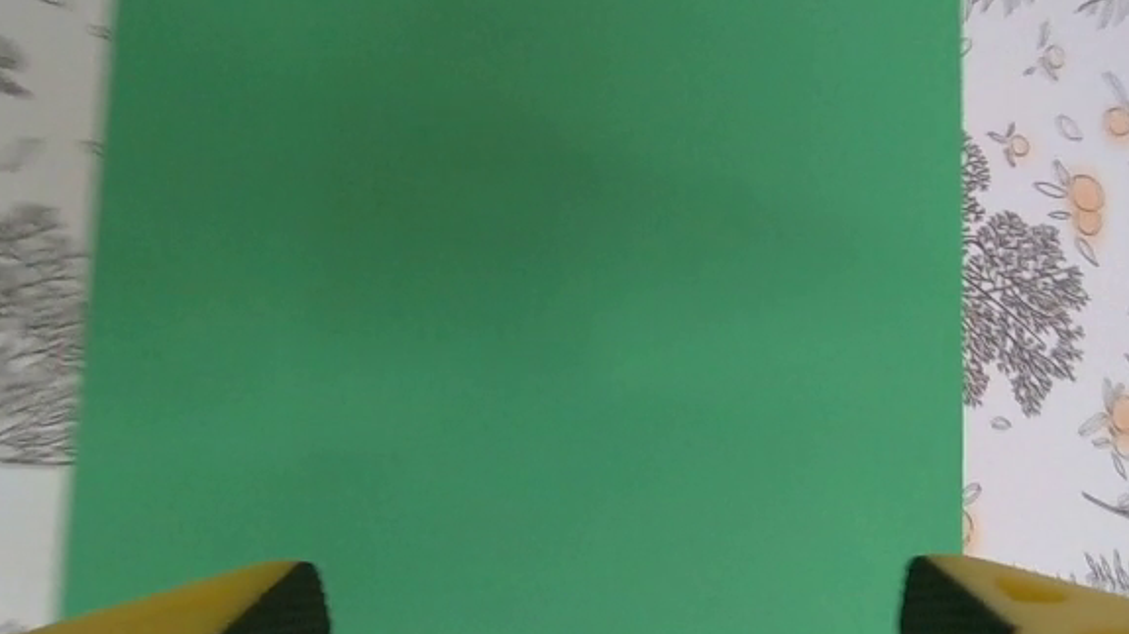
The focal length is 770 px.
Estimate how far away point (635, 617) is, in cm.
16.2
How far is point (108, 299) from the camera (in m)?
0.138
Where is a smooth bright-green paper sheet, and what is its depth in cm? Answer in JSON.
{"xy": [527, 299], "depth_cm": 16.0}
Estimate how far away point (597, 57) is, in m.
0.167
